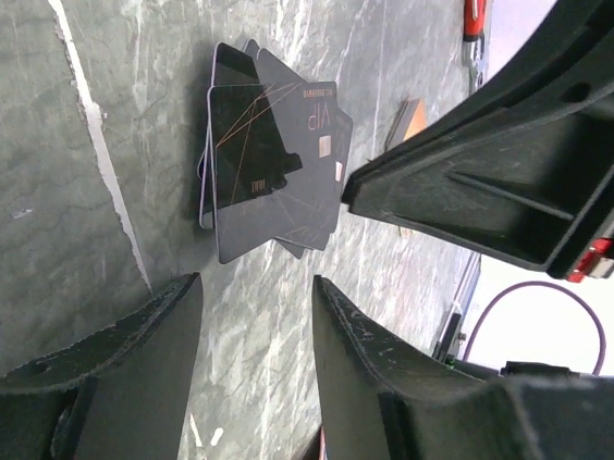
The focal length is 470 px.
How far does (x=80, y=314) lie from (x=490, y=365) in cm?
90.1

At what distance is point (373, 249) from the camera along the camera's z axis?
1.023 ft

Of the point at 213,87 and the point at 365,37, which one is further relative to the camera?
the point at 365,37

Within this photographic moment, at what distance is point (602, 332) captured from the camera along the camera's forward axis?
2.500 feet

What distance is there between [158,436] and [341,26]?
0.635 feet

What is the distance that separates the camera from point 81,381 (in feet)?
0.21

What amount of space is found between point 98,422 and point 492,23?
0.70 metres

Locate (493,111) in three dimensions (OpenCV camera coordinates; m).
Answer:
(0.066, -0.042, 0.172)

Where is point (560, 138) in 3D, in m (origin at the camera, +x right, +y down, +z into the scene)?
(0.090, -0.033, 0.173)

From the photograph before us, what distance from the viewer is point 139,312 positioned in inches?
4.08

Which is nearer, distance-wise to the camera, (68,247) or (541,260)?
(68,247)

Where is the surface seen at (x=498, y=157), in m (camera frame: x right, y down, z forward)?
(0.068, -0.026, 0.173)

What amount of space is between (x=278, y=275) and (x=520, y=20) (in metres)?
0.58

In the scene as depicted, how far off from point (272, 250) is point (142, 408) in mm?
118

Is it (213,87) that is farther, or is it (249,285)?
(249,285)

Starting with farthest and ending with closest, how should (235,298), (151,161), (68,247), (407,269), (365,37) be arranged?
(407,269)
(365,37)
(235,298)
(151,161)
(68,247)

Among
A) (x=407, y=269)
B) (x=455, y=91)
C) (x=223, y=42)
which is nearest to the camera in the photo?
(x=223, y=42)

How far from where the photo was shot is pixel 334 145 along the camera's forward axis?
0.688 ft

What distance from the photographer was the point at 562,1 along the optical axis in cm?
18.2

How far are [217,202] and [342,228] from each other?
0.13 metres

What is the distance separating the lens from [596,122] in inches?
6.67

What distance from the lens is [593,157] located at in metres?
0.17

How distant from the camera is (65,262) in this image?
0.355ft
